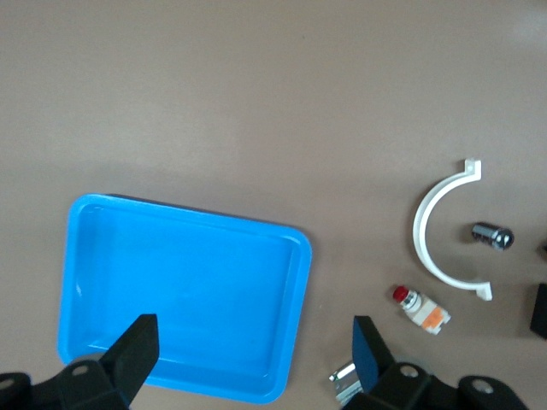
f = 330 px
Which side of the image centre has room free of the curved white strip, right or left?
left
Cutting the print down the middle and keeping only the right piece, would you still have most of the curved white strip?
yes
If you covered the right half of this photo with your hand, would most of the capacitor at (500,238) still be visible?
no
